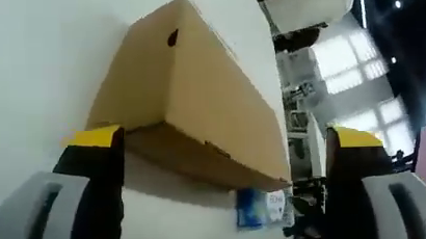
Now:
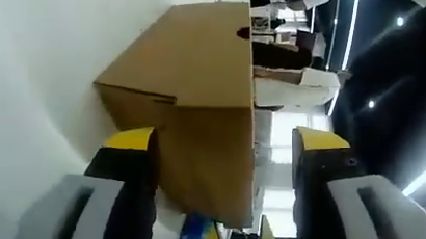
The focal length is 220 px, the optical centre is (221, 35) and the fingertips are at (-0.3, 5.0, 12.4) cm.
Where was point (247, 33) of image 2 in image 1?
[174, 37]
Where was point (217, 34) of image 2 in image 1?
[154, 49]
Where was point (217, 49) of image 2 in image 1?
[159, 67]
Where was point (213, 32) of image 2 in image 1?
[151, 47]
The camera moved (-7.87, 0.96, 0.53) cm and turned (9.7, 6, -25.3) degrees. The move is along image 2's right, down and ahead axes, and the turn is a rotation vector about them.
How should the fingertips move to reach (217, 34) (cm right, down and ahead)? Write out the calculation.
Match in image 1: (154, 49)
Lens distortion: small
With the camera's turn undone = (154, 49) rotated by (-9.7, -6, 25.3) degrees = (120, 50)
Parallax in x = 120 - 217 = -97 px
Pixels from centre = 120 - 221 = -101 px
Depth = (focal length × move right - pixels from centre × move ahead) / parallax = (220 × (-7.87) - (-101) × 0.53) / (-97) = (-1731.4 - (-53.53)) / (-97) = -1677.87 / (-97) = 17.3 cm
Right of the camera = (x - centre x) × depth / focal length = (217 - 221) × 17.3 / 220 = -0.3 cm
Down from the camera = (y - centre y) × depth / focal length = (34 - 35) × 17.3 / 220 = -0.1 cm
From the fingertips = (right, down, depth) - fingertips = (-0.3, -0.1, 17.3) - (-0.3, 5.0, 12.4) = (0.0, -5.1, 4.9) cm
Would the fingertips close on that exact spot? no
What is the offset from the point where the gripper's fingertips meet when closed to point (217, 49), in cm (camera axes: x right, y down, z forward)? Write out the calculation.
Match in image 1: (159, 67)
Lens distortion: small
With the camera's turn undone = (159, 67) rotated by (-9.7, -6, 25.3) degrees = (115, 70)
Parallax in x = 115 - 217 = -102 px
Pixels from centre = 115 - 221 = -106 px
Depth = (focal length × move right - pixels from centre × move ahead) / parallax = (220 × (-7.87) - (-106) × 0.53) / (-102) = (-1731.4 - (-56.18)) / (-102) = -1675.22 / (-102) = 16.4 cm
Right of the camera = (x - centre x) × depth / focal length = (217 - 221) × 16.4 / 220 = -0.3 cm
Down from the camera = (y - centre y) × depth / focal length = (49 - 35) × 16.4 / 220 = 1.0 cm
From the fingertips = (right, down, depth) - fingertips = (-0.3, 1.0, 16.4) - (-0.3, 5.0, 12.4) = (0.0, -4.0, 4.0) cm
Would the fingertips close on that exact spot? no
